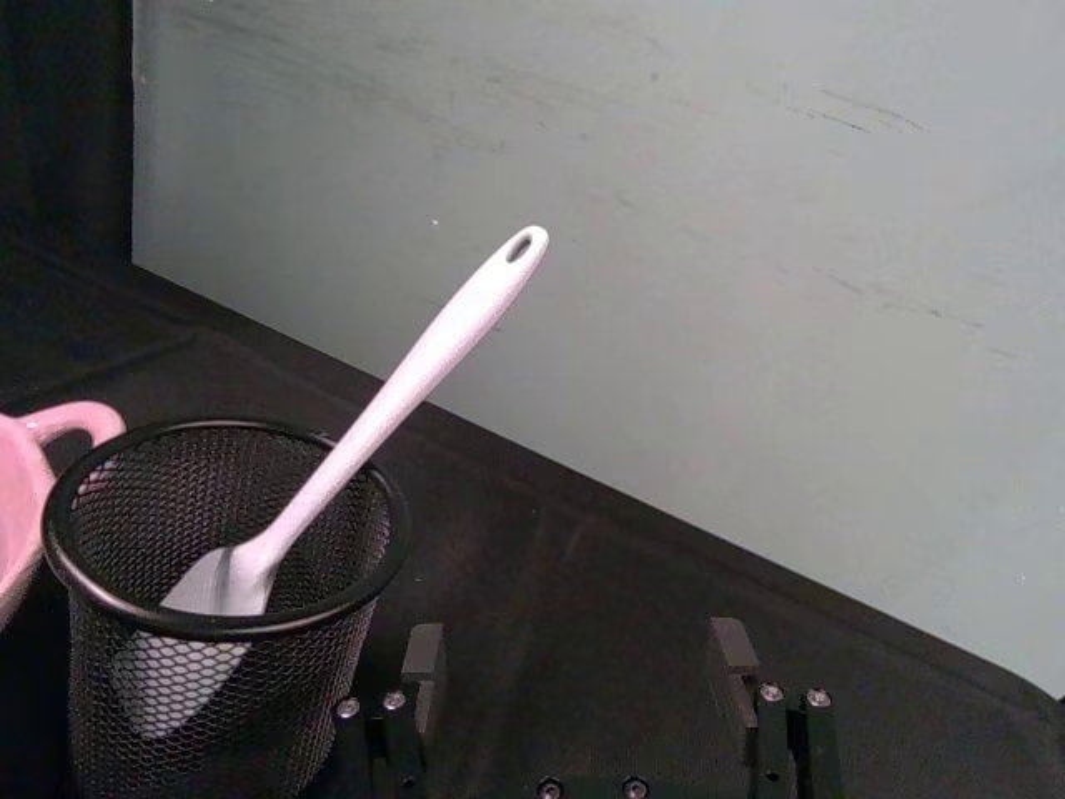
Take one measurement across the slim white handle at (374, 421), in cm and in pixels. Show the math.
Real size ~ 13.6 cm
Endpoints: (259, 551), (544, 230)
Apparent size = sqrt((544 - 259)**2 + (551 - 230)**2) = 429 px
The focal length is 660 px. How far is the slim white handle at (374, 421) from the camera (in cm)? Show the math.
Depth = focal length * real size / apparent size = 660 * 13.6 / 429 = 20.9 cm
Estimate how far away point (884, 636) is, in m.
0.384
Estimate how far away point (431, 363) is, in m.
0.201
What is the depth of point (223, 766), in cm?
18.4
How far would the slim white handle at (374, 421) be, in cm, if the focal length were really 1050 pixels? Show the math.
Depth = focal length * real size / apparent size = 1050 * 13.6 / 429 = 33.3 cm
